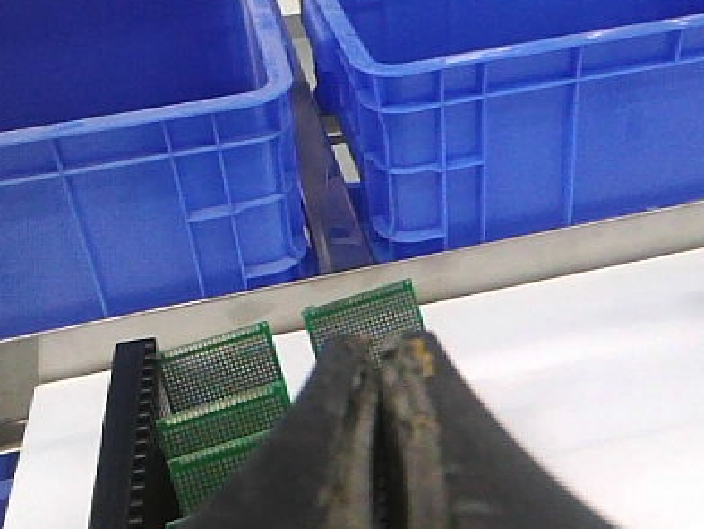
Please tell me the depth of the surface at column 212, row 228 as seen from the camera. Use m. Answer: 0.573
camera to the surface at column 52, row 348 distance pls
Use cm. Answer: 59.1
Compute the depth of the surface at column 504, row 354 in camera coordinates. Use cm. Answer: 56.6
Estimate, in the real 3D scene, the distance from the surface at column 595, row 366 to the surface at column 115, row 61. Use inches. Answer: 20.0
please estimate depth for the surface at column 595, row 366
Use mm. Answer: 544
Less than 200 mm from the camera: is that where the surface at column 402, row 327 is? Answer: Nope
